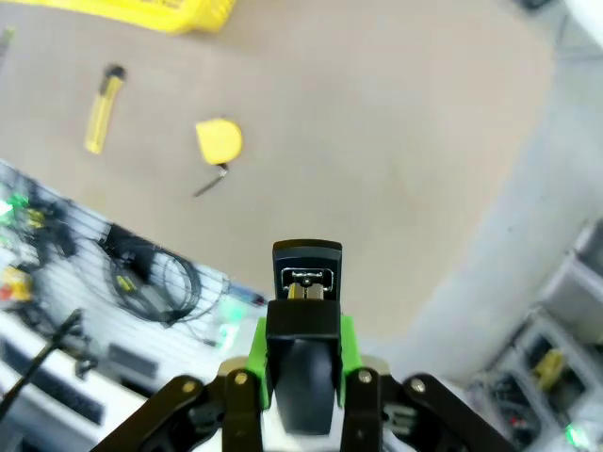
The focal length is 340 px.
Q1. Tell me how far it is between the dark navy-black desk stapler seen at 306,273 and pixel 144,59. Give it in inches.
A1. A string stretched from the dark navy-black desk stapler seen at 306,273 to pixel 144,59 would measure 18.3 in.

Q2. depth from camera for the dark navy-black desk stapler seen at 306,273
Give it in inches.
A2. The estimated depth of the dark navy-black desk stapler seen at 306,273 from the camera is 5.7 in.

Q3. How far is pixel 72,56 away from pixel 116,323, in inches?
A3. The distance from pixel 72,56 to pixel 116,323 is 25.0 in.

Q4. Say which is nearer to the lens: pixel 468,184 or pixel 301,320.
A4. Of pixel 468,184 and pixel 301,320, the shallower in depth is pixel 301,320.

Q5. Give me the range from the camera to pixel 113,55. Give it in inches.
A5. From where the picture was taken, pixel 113,55 is about 16.7 in away.

Q6. Pick the farther one: pixel 144,59 or pixel 453,414.
A6. From the camera's viewpoint, the farther of pixel 144,59 and pixel 453,414 is pixel 144,59.

Q7. is the camera less than 20 in away from pixel 116,323
A7. nope

